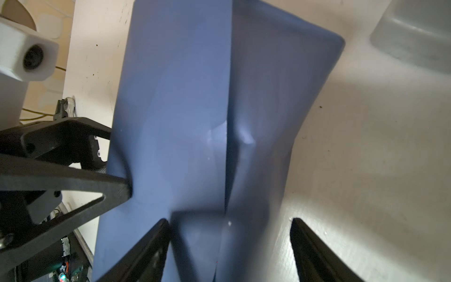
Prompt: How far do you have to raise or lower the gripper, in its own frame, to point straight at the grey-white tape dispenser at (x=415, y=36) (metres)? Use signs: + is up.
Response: 0.096

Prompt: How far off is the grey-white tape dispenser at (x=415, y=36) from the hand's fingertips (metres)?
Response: 0.144

